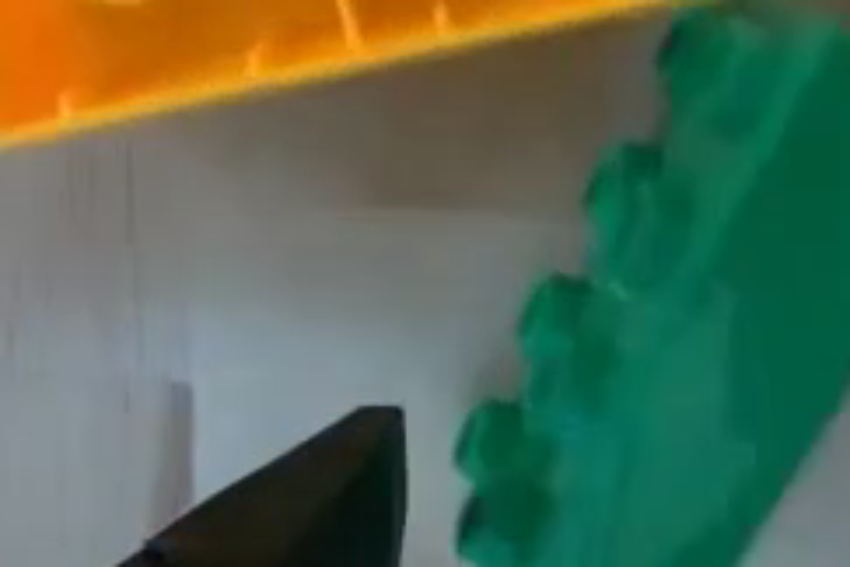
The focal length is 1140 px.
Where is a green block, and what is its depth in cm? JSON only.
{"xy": [718, 344], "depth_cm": 10.3}
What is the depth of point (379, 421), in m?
0.100
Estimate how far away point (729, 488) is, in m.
0.108
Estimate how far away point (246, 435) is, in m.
0.134
